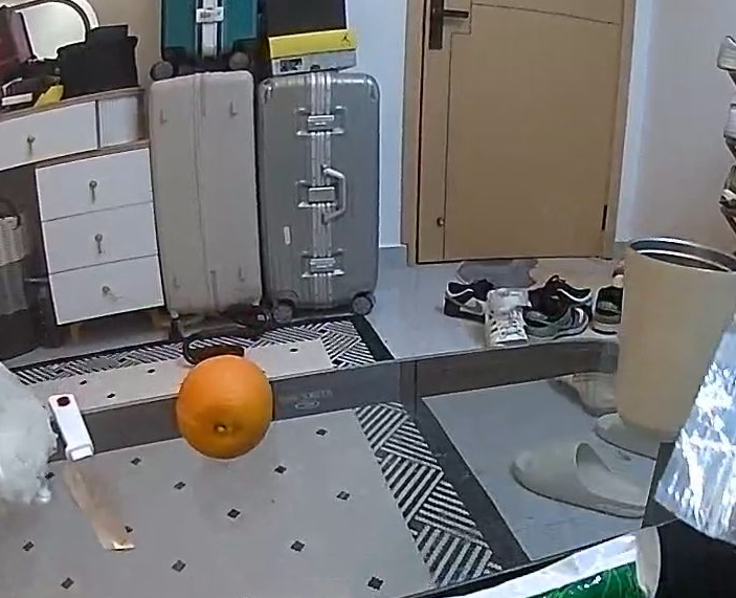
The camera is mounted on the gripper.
Let me know the depth of the beige bin. Use a full sentence. Seen from the camera, the beige bin lies at a depth of 0.37 m.
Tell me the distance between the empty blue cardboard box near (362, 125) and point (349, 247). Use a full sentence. This photo doesn't show any empty blue cardboard box.
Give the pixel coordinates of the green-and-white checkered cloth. I can't find the green-and-white checkered cloth in this picture.
